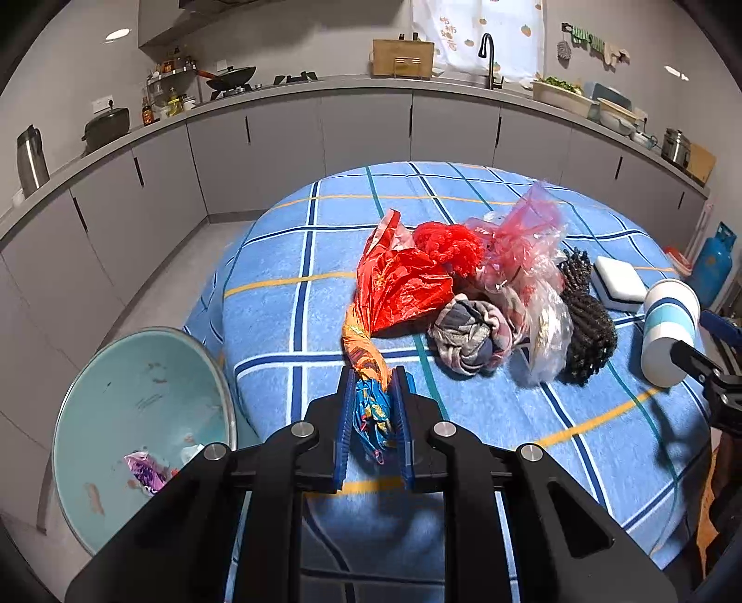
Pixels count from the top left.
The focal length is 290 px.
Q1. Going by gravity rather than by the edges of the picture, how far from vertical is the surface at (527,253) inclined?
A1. 55 degrees

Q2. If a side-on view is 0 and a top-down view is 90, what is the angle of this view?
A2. 44 degrees

